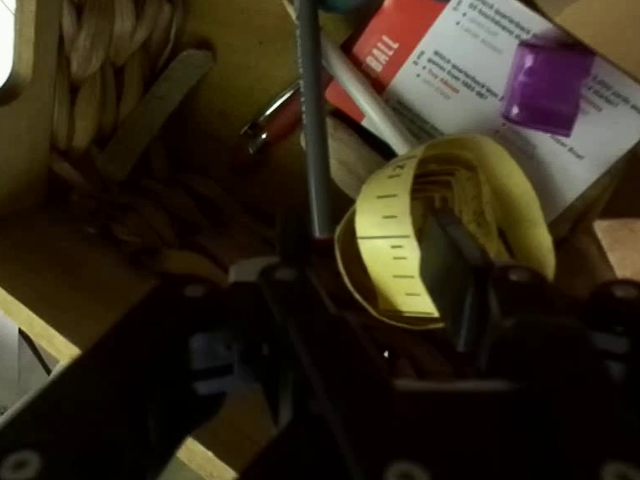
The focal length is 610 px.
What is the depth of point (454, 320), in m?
0.15
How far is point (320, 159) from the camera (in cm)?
21.3
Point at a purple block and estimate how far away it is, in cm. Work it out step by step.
Pixel: (551, 67)
Endpoints: (535, 129), (557, 46)
Size in the image = sqrt((557 - 535)^2 + (129 - 46)^2) = 86 px
Physical size: about 2.5 cm
Distance from the camera = focal length * physical size / size in the image = 610 * 2.5 / 86 = 17.7 cm
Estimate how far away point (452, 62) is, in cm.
20.4
